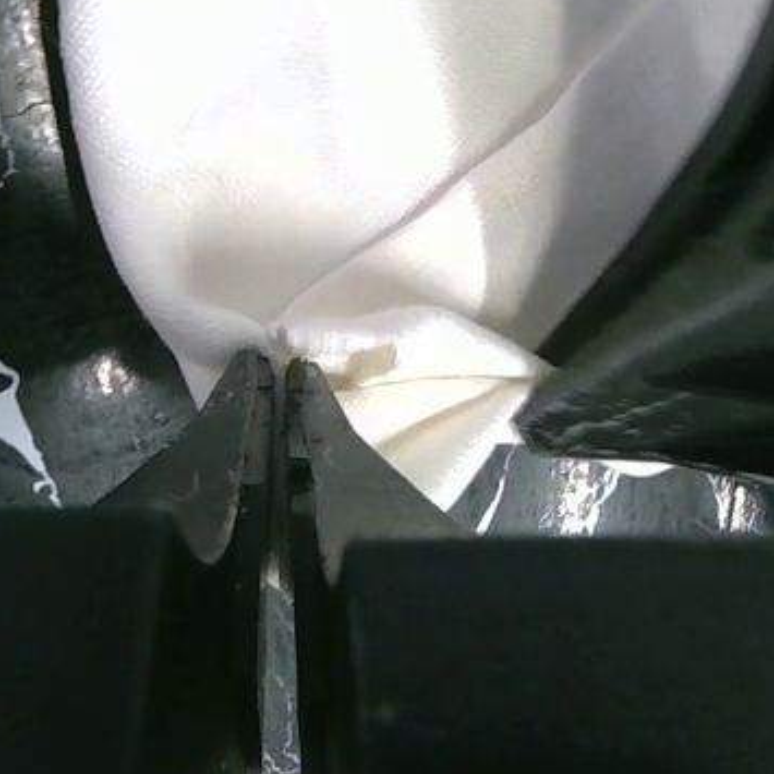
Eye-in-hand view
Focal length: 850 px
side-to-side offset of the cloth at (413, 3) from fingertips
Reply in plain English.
Roughly 2.3 centimetres to the right.
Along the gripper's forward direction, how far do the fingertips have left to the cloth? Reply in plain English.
5.8 centimetres forward.
